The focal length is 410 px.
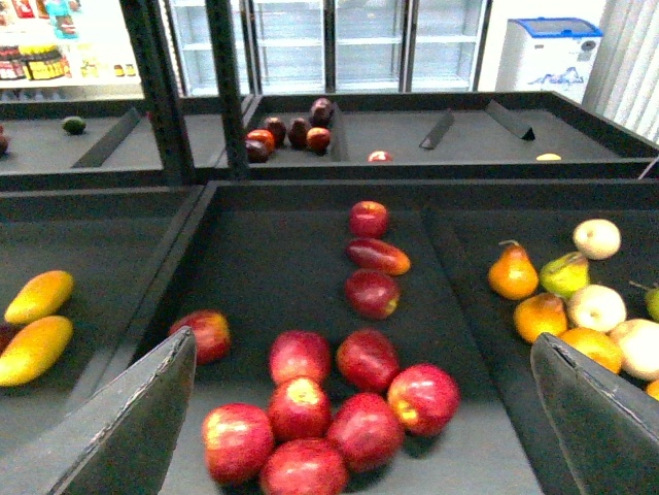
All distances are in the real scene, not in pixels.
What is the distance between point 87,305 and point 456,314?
629 mm

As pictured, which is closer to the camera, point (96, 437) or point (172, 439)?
point (96, 437)

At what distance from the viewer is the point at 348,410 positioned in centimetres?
46.4

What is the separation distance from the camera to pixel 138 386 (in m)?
0.07

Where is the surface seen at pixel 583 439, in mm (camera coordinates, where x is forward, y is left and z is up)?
(82, -51, -38)

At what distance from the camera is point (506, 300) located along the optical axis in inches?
27.61

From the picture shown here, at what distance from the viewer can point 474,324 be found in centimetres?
64.3

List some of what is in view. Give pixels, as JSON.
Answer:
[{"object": "avocado", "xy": [72, 124]}]

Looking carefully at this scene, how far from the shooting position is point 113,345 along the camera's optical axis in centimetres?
53.9

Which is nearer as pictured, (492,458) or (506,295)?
(492,458)

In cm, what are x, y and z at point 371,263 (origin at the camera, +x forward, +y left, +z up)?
(75.0, -7.5, -2.0)

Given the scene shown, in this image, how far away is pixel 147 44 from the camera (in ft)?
2.55

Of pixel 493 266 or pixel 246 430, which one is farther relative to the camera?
pixel 493 266

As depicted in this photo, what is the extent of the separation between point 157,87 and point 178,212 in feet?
0.84

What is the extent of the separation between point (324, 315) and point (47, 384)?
0.41m

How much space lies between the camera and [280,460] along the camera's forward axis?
41.1 cm

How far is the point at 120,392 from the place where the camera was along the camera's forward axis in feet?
0.24

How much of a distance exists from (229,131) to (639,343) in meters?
0.84
